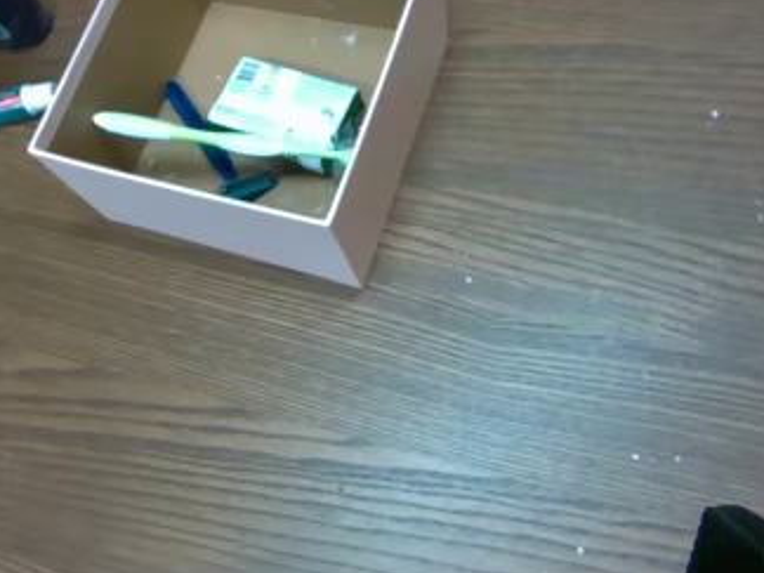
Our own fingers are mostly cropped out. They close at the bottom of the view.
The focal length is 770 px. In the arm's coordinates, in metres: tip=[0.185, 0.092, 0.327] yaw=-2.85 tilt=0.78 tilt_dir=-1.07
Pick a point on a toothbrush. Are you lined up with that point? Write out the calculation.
Toothbrush: pixel (123, 123)
Where the gripper would land if it went straight down: (441, 540)
Gap right in the image ≈ -0.181 m
Gap up in the image ≈ 0.240 m
Image right, in the arm's axes = (cos(yaw), sin(yaw)) = (cos(-2.85), sin(-2.85)) = (-0.958, -0.287)
Image up, in the arm's axes = (-sin(yaw), cos(yaw)) = (0.287, -0.958)
Move = gap right × image right + gap up × image up = -0.181 × (-0.958, -0.287) + 0.240 × (0.287, -0.958) = (0.242, -0.178) m
Goal = tip + move = (0.185, 0.092) + (0.242, -0.178) = (0.427, -0.086) m
Length of the move = √(0.242² + (-0.178)²) = 0.300 m
Lined up (within 0.02 m)? 0.300 ≥ 0.02, so no
